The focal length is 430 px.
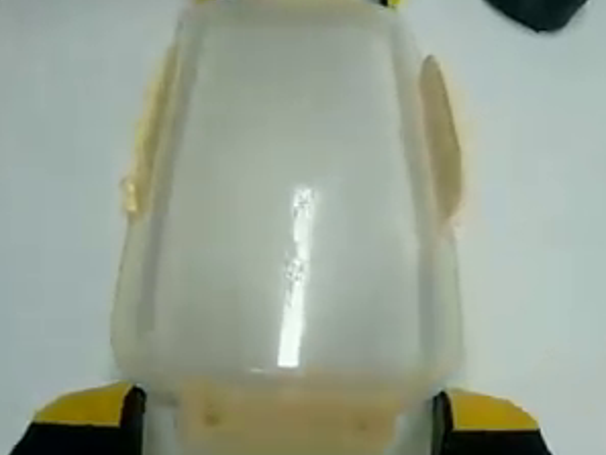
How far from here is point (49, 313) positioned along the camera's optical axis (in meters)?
0.132

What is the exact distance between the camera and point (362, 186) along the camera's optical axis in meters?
0.158

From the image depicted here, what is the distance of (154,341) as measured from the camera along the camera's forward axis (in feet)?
0.423

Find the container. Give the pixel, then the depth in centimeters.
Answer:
(286,215), 15.1 centimeters

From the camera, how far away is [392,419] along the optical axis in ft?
0.404

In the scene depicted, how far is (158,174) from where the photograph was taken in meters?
0.150

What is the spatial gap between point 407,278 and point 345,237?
1.01 inches

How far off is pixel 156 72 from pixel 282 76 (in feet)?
0.190

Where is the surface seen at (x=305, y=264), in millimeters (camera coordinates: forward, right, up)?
(145, 1, -12)

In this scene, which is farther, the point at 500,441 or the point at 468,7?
the point at 468,7

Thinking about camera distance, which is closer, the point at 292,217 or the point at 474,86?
the point at 292,217

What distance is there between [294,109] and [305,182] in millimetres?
34

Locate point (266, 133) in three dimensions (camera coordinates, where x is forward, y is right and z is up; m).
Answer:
(0.163, -0.014, 0.036)

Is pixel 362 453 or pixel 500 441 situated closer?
pixel 500 441

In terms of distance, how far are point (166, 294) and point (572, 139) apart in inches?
7.57

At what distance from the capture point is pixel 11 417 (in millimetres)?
115

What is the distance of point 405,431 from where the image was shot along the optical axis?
125 mm

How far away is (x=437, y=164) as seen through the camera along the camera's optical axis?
156 millimetres
